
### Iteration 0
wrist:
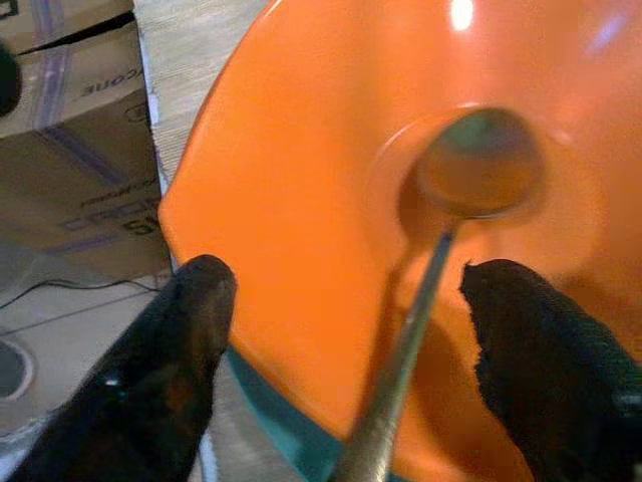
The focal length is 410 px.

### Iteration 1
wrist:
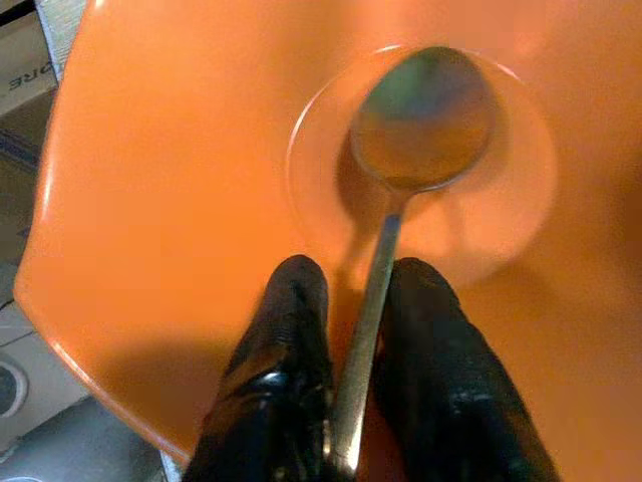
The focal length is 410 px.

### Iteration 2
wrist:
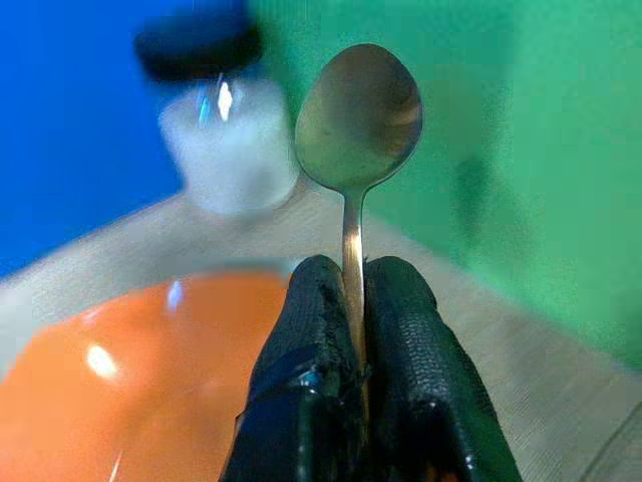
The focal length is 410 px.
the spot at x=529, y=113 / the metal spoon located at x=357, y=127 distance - 11.2 cm
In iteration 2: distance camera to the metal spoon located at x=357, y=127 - 12.3 cm
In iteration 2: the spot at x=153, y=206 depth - 42.4 cm
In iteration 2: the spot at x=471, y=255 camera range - 27.4 cm
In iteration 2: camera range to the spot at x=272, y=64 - 34.1 cm
